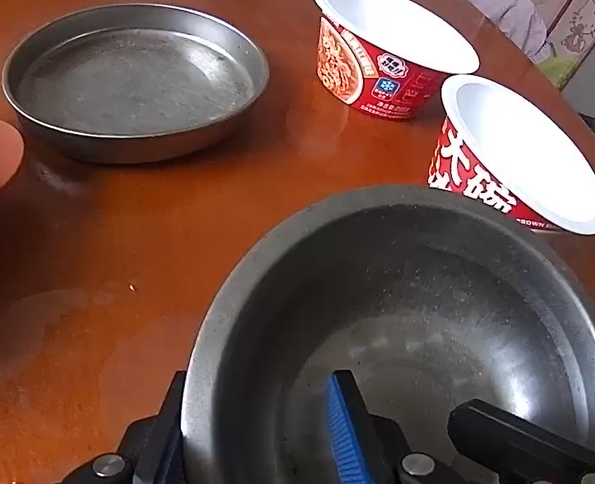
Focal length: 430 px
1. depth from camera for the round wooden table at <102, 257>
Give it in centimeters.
about 15.1 cm
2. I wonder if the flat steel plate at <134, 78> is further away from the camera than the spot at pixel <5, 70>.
yep
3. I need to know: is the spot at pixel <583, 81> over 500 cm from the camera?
nope
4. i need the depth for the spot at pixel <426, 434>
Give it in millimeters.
about 139 mm
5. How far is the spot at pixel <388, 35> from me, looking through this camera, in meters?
about 0.280 m
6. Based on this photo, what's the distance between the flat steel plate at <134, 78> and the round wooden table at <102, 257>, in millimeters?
about 116 mm
